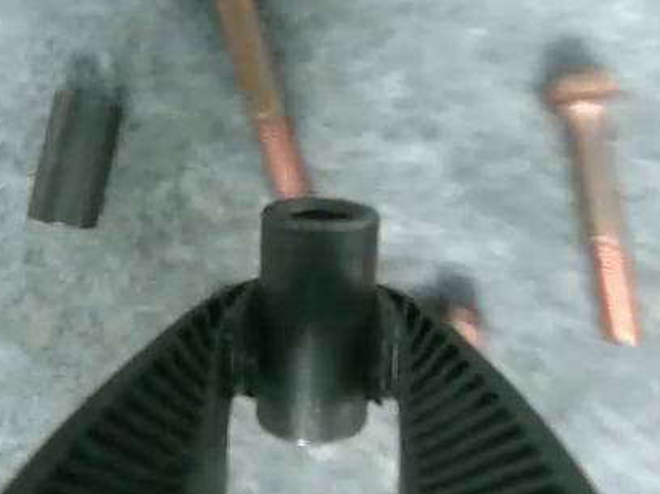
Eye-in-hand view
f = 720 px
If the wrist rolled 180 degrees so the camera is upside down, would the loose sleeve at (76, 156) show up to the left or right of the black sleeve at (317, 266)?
right
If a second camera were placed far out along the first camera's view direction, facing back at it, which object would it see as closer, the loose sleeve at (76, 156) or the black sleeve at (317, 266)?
the loose sleeve
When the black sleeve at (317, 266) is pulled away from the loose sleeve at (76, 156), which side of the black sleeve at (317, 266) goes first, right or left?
right
